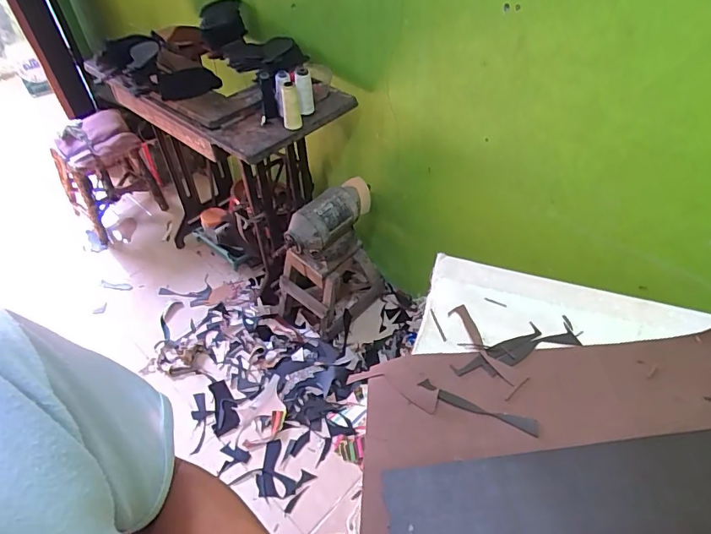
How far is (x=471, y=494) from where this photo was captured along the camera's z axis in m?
0.588

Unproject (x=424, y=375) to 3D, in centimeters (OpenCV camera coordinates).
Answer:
(10.2, 16.0, 70.4)

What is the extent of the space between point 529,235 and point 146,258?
1609 millimetres

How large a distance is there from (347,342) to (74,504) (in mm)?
1441

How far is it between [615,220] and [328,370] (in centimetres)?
95.2

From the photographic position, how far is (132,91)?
1365 mm

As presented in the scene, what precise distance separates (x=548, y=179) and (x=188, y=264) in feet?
4.835

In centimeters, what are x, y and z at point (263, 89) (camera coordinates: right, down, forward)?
(-25.1, -48.2, 129.4)

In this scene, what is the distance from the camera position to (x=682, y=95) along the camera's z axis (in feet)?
2.736

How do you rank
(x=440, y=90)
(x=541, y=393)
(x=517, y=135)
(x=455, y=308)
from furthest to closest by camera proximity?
(x=440, y=90)
(x=517, y=135)
(x=455, y=308)
(x=541, y=393)

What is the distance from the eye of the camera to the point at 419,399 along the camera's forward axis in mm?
678

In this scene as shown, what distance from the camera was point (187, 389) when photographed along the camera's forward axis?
1.571m

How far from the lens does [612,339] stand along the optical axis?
29.21 inches

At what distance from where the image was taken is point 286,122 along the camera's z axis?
1233mm

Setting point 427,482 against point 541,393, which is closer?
point 427,482

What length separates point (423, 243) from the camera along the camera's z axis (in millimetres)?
1546

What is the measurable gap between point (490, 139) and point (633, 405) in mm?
743

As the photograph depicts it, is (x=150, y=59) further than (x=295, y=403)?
No

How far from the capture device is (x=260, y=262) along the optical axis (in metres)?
1.859

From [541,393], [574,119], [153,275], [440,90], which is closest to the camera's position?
[541,393]

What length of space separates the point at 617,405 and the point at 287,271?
3.772ft

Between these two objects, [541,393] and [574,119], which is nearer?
[541,393]

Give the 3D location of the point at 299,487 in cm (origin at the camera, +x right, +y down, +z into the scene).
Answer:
(-15.5, 61.1, 132.0)
